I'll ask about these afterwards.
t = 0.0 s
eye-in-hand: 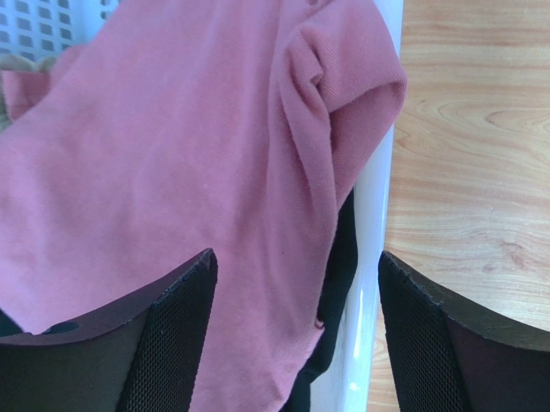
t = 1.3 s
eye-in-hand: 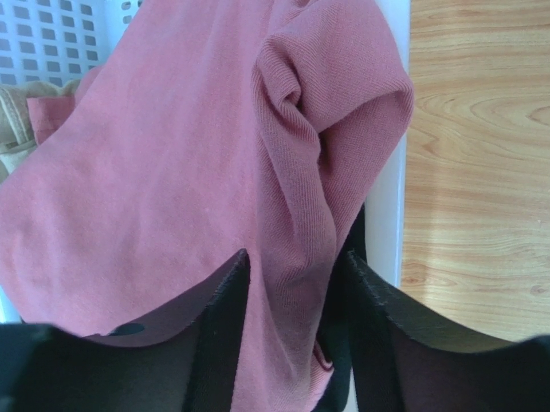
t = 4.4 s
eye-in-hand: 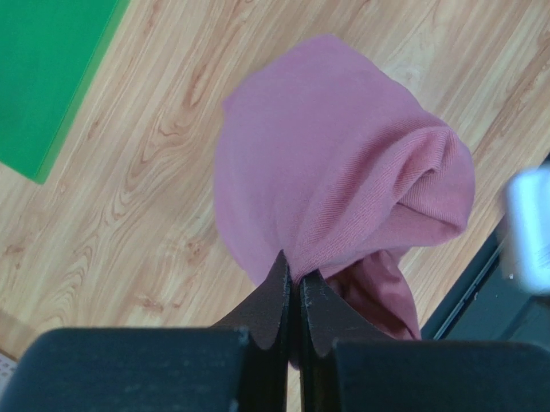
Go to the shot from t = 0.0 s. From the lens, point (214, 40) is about 19 centimeters away.
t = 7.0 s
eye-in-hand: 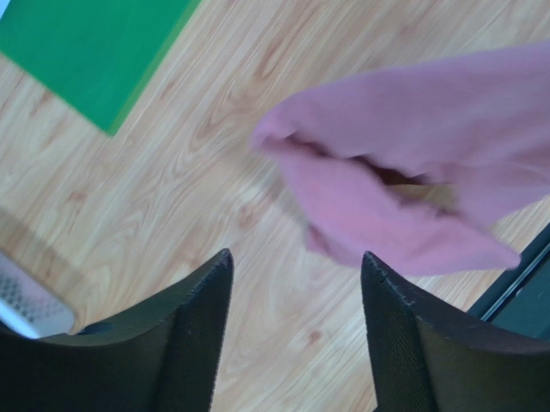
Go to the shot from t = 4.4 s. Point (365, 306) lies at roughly 13 centimeters from the camera.
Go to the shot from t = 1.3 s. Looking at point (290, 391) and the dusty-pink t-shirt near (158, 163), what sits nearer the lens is point (290, 391).
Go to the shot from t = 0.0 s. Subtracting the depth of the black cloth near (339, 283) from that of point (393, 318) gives -5 centimeters.
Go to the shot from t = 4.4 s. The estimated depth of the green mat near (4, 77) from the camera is 44 centimeters.
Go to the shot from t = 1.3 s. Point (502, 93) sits 20 centimeters from the camera.
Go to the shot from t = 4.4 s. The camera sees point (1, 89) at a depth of 44 centimeters.
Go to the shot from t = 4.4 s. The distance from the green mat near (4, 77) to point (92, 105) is 11 centimeters.
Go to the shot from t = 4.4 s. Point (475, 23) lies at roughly 37 centimeters from the camera.
